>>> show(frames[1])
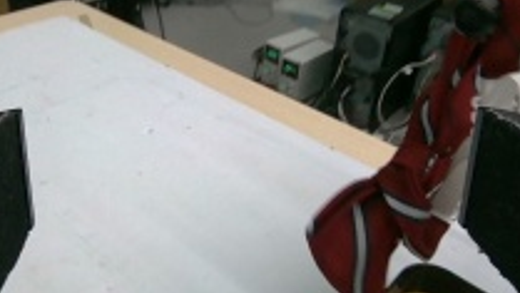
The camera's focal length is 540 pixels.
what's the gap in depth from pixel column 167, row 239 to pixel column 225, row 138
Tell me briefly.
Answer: Roughly 10.3 centimetres.
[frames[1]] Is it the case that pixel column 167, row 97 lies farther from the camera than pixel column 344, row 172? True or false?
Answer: True
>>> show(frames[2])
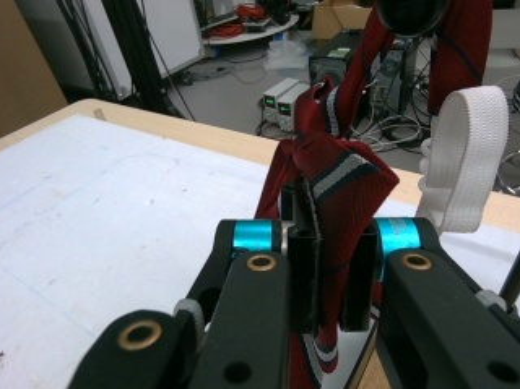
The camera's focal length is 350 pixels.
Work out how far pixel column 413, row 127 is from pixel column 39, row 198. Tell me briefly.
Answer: About 152.1 centimetres.
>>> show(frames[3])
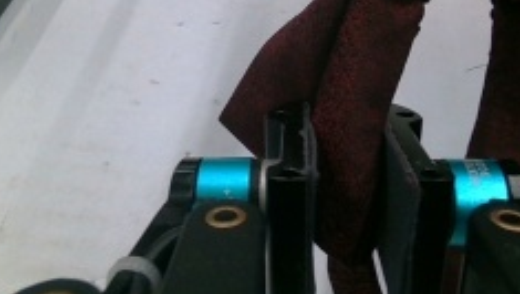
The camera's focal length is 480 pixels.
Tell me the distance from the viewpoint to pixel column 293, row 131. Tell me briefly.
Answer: The depth is 8.8 centimetres.
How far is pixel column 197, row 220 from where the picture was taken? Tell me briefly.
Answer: That's 7.0 centimetres.
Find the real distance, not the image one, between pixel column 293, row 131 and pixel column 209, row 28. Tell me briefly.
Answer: Estimated: 19.0 centimetres.
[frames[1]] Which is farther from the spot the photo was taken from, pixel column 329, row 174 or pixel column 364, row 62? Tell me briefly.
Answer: Pixel column 364, row 62, it's more distant.
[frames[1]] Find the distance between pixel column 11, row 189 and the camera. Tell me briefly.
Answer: Maybe 8.8 centimetres.
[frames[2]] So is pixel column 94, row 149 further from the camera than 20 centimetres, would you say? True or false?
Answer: True
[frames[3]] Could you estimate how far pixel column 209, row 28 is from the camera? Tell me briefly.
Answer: Pixel column 209, row 28 sits about 26.4 centimetres away.
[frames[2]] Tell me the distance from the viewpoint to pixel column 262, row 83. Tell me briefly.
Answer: That's 213.5 centimetres.
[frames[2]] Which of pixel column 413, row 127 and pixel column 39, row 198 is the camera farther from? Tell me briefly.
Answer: Pixel column 413, row 127 is deeper.
